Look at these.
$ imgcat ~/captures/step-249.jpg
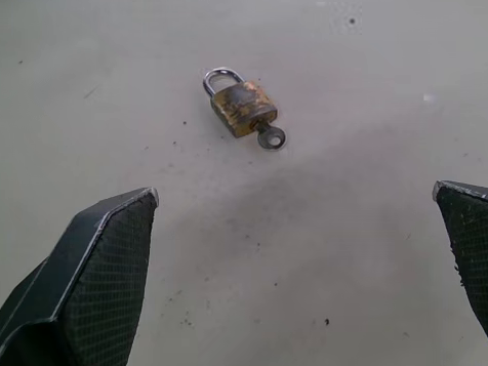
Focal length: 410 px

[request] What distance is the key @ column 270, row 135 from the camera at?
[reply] 0.19m.
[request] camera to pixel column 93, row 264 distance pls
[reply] 0.07m.
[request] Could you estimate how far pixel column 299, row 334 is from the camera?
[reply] 0.13m.
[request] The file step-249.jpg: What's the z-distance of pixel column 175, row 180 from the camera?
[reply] 0.18m.
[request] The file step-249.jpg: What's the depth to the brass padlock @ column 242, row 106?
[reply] 0.19m.
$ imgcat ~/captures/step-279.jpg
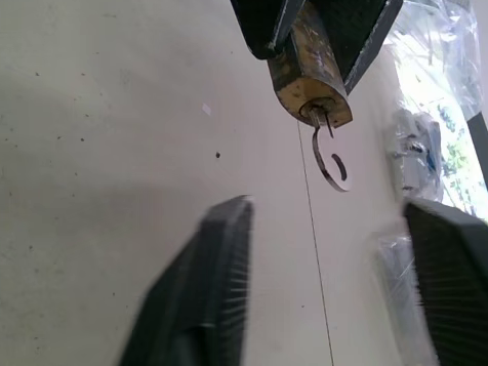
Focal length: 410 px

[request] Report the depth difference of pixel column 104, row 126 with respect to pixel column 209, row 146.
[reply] -0.05m.
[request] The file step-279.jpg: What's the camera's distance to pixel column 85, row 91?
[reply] 0.15m.
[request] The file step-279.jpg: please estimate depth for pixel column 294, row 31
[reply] 0.09m.
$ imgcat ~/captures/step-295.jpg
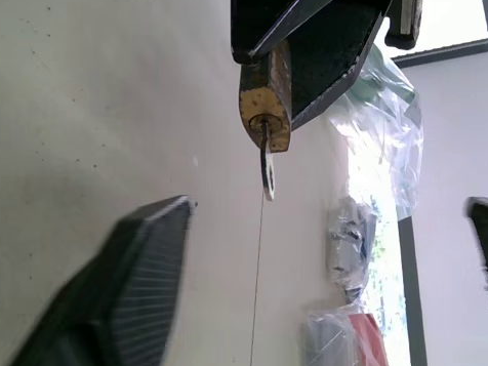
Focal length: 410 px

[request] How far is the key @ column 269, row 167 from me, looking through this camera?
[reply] 0.11m.
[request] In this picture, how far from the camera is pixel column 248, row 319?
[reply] 0.27m.
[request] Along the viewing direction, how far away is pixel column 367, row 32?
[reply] 0.13m.
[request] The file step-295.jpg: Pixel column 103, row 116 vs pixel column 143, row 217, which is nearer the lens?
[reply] Pixel column 143, row 217.
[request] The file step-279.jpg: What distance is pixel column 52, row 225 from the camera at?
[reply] 0.13m.
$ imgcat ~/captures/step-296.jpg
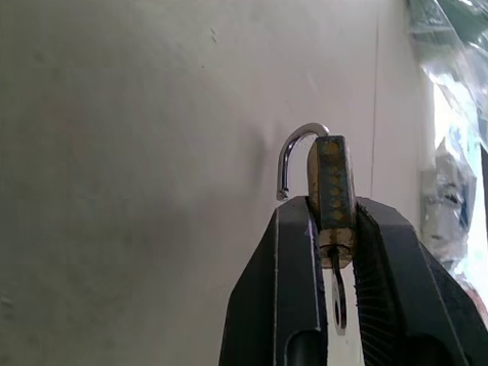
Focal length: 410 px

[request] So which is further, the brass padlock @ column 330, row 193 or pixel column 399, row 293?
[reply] The brass padlock @ column 330, row 193.
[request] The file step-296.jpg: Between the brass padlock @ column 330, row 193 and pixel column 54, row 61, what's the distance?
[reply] 0.06m.
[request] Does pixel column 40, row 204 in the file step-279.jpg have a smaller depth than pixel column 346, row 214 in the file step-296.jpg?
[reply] No.
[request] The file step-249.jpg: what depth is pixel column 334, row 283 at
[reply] 0.14m.
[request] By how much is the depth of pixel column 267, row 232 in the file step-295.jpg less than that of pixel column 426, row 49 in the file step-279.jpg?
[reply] 0.18m.
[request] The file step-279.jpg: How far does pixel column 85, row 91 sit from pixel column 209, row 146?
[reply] 0.07m.
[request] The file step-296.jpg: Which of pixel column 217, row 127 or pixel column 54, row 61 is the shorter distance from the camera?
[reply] Pixel column 54, row 61.
